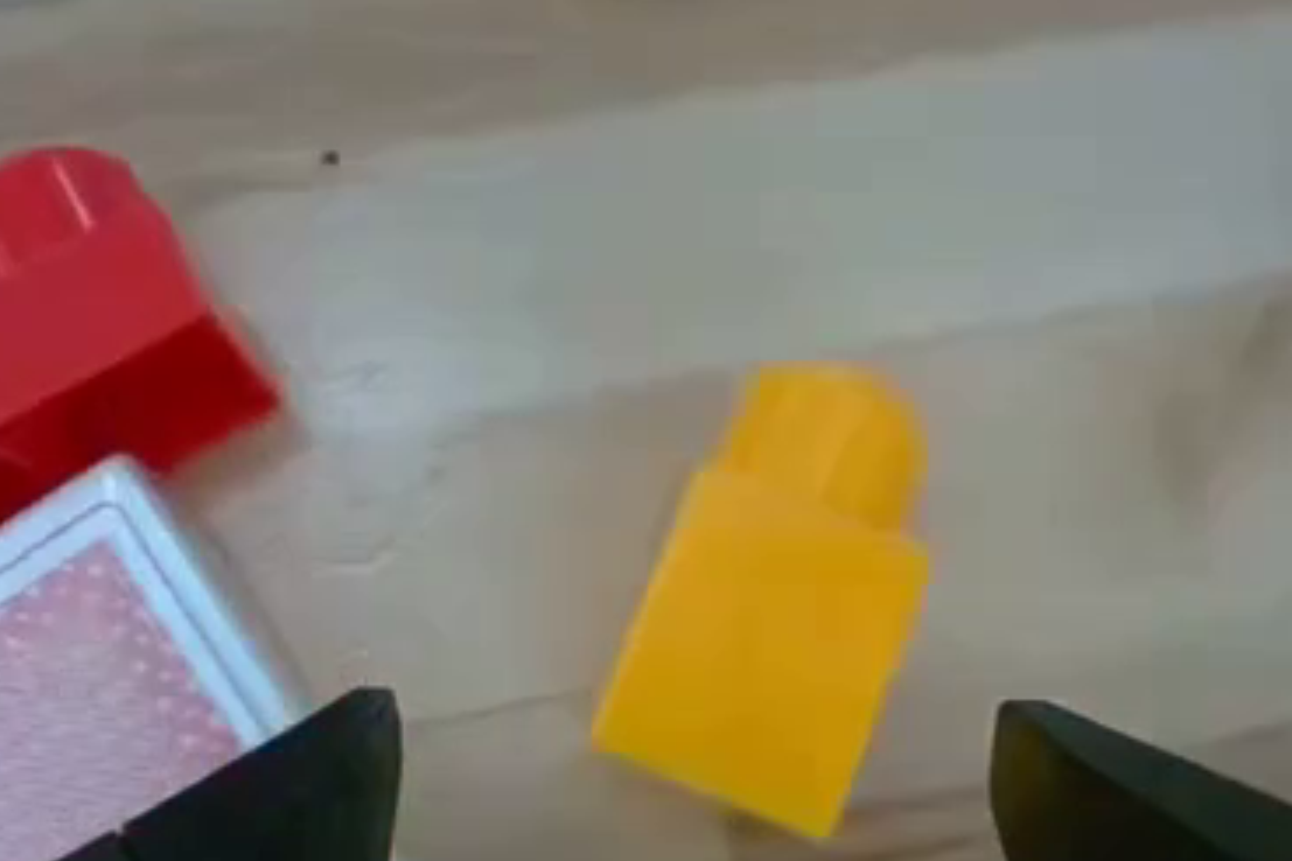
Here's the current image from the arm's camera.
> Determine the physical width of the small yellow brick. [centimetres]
3.1 cm
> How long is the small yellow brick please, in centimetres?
5.7 cm
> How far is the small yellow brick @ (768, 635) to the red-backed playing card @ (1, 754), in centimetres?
9.6 cm
